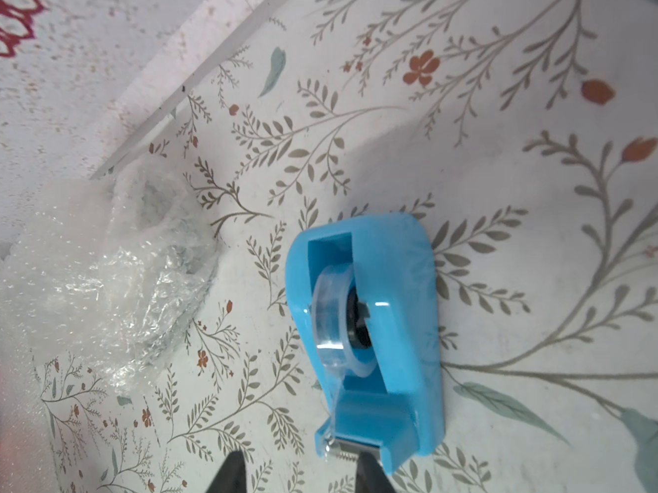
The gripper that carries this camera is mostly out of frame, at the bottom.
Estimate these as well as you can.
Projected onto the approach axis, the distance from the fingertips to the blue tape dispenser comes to 5 cm.
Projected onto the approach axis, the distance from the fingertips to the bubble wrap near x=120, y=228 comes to 13 cm.
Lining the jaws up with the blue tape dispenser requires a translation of 2 cm right and 4 cm up.
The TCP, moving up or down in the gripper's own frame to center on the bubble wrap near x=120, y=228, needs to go 3 cm up.
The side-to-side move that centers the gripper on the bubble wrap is 11 cm left.
